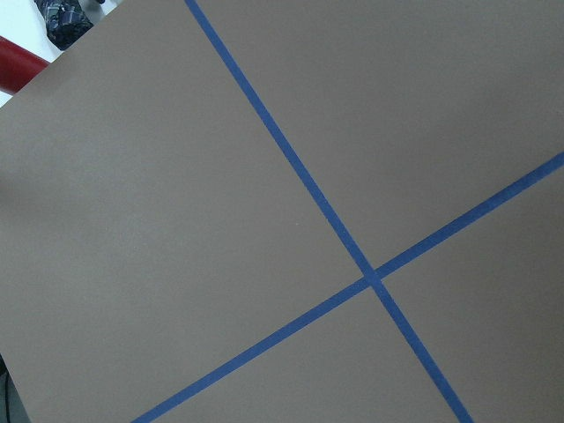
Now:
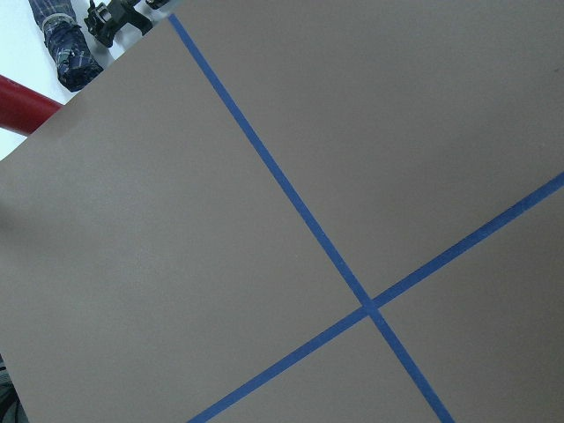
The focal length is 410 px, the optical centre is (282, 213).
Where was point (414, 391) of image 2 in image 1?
[415, 364]
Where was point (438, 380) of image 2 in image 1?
[440, 352]
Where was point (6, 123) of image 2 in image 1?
out of view
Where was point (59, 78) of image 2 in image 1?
[48, 35]
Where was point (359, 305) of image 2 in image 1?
[362, 275]
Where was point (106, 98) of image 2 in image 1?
[97, 54]
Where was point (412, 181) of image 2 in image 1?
[421, 148]
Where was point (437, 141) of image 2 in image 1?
[448, 106]
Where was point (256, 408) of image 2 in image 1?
[251, 379]
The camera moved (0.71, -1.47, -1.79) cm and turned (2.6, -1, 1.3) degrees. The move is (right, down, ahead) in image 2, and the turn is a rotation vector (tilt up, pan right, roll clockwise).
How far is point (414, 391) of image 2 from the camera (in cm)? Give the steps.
Same point in image 1: (415, 364)
Lens distortion: small
Without the rotation = (415, 364) rotated by (-2.6, 1, -1.3) degrees = (429, 383)
Disparity in x = 429 − 414 = 15 px
Pixels from centre = 429 − 282 = 147 px
Depth = (focal length × move right − pixels from centre × move ahead) / disparity = (410 × 0.71 − 147 × (-1.79)) / 15 = (291.1 − (-263.13)) / 15 = 554.23 / 15 = 36.9 cm
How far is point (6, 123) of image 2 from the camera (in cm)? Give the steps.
Same point in image 1: out of view, so can't triangulate
Depth by eye ≈ 51.8 cm
